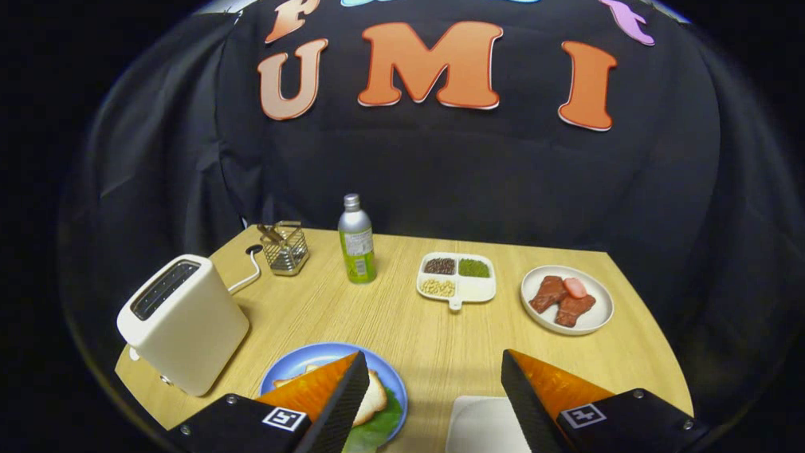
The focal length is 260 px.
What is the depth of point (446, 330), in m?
0.42
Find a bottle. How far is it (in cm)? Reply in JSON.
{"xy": [355, 225], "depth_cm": 45.3}
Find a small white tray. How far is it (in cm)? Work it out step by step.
Pixel: (473, 289)
Opposite edges: (416, 278), (496, 284)
Size in pixels = √((496 - 416)² + (284 - 278)²) = 80 px
True size ≈ 16.1 cm
Distance = focal length · true size / size in pixels = 260 · 16.1 / 80 = 52.3 cm
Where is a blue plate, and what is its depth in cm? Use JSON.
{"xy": [320, 352], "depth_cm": 32.8}
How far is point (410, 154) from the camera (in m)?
0.65
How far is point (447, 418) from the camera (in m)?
0.27
